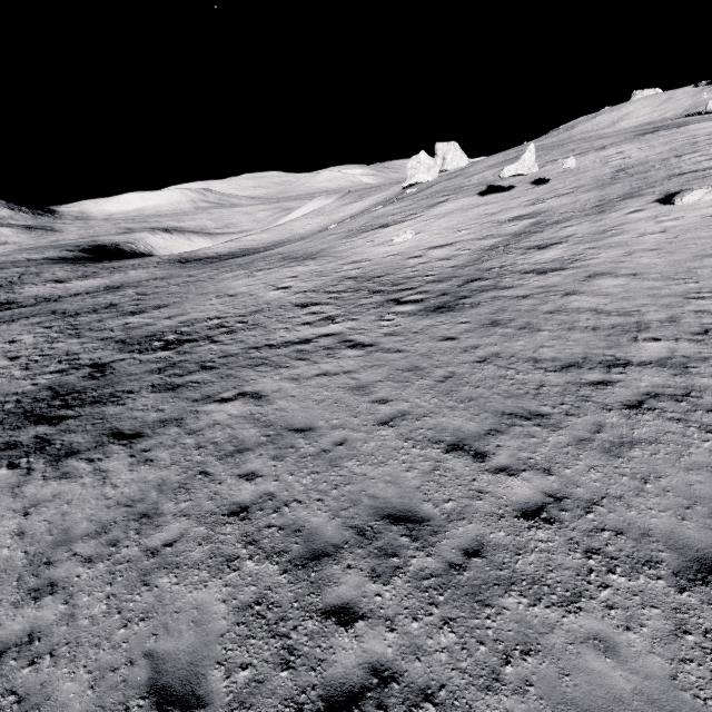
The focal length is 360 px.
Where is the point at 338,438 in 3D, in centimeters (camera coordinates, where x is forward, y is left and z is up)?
(928, 45, -216)

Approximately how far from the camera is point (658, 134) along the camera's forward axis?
121ft

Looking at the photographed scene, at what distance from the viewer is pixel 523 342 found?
11836 mm

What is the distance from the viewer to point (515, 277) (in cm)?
1700

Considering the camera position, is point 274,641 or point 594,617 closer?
point 594,617

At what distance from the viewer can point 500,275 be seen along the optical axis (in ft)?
58.2

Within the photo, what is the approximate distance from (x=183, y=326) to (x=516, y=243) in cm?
2094

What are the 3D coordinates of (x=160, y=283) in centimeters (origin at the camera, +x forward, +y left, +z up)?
(4138, 2269, 847)

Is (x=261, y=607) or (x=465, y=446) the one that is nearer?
(x=261, y=607)

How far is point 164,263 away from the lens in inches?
2638

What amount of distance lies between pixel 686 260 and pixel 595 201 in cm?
1135

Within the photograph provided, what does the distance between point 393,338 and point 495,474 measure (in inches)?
310

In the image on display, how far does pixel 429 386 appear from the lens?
10.7 meters

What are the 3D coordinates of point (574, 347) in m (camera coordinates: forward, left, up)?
(10.85, -6.66, 0.25)

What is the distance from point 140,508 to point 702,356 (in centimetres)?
1433

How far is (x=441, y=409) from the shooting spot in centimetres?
955

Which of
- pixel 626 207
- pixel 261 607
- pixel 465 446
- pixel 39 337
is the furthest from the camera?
pixel 39 337

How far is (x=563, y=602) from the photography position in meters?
4.96

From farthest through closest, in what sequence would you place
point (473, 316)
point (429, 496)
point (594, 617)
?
point (473, 316), point (429, 496), point (594, 617)

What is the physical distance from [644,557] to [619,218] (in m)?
20.5

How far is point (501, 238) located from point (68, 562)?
24578 millimetres

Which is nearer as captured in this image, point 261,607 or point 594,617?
point 594,617

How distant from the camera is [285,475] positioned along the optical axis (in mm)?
8375
